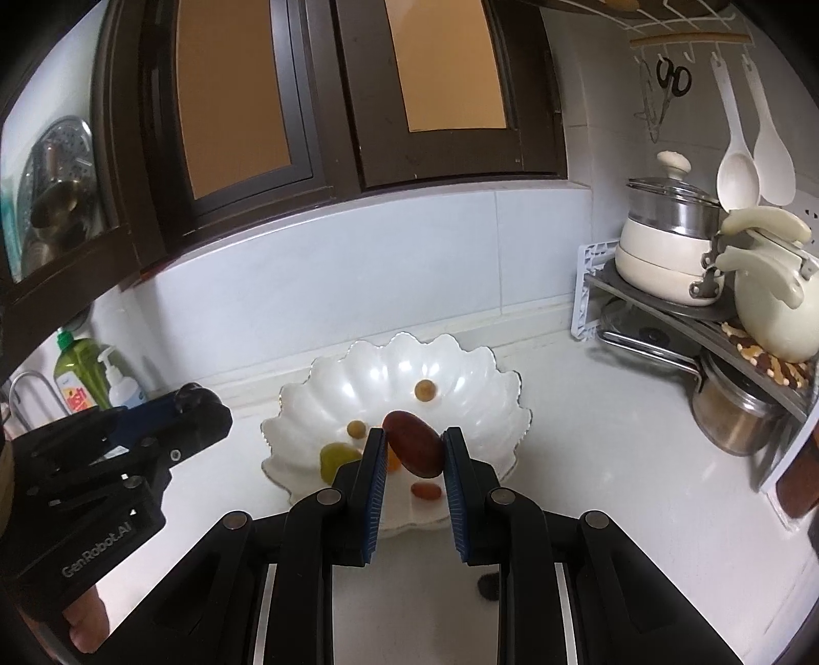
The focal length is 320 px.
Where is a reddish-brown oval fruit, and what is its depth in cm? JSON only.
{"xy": [413, 450], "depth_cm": 11.5}
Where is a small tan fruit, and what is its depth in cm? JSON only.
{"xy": [425, 390], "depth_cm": 39.7}
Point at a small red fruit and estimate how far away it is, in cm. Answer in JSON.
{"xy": [426, 491], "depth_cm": 28.1}
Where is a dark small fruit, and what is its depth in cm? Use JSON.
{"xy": [489, 586], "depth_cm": 19.2}
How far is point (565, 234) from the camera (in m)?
0.442
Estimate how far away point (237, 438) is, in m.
0.399
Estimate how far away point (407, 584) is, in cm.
21.8
